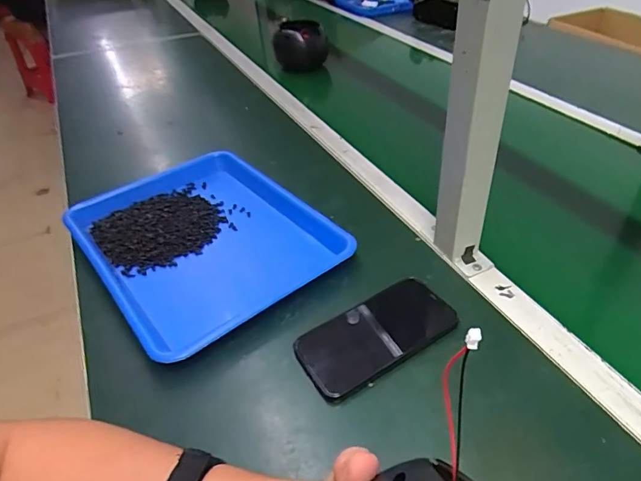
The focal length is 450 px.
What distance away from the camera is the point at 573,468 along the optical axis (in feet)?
1.118

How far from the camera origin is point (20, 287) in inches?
68.23

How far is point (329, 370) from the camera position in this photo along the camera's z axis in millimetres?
418

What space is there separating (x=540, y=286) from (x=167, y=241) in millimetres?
709

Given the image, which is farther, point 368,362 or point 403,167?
point 403,167

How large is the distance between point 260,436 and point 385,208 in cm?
33.8

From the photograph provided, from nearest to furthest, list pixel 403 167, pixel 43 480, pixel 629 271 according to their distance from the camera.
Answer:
1. pixel 43 480
2. pixel 629 271
3. pixel 403 167

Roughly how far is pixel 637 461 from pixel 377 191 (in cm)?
42.3

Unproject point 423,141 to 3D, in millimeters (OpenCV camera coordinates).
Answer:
(235, -225, 999)

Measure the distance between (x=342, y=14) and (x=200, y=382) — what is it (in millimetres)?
1244

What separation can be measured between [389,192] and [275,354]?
0.987 feet

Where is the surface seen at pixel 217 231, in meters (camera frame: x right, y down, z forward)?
(-0.134, -0.012, 0.599)

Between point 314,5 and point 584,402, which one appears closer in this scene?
point 584,402

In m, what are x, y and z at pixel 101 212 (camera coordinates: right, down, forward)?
(-0.307, -0.039, 0.660)

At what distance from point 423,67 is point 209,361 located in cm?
119.4

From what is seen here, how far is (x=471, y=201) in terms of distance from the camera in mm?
474

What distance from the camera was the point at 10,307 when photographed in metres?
1.649

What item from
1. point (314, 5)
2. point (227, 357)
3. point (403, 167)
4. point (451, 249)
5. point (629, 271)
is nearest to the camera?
point (227, 357)

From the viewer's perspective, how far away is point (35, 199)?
7.359 ft

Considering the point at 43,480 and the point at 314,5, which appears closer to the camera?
the point at 43,480

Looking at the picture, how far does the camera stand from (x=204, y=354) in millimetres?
461

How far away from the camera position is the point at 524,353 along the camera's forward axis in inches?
16.60

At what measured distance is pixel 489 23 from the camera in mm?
356
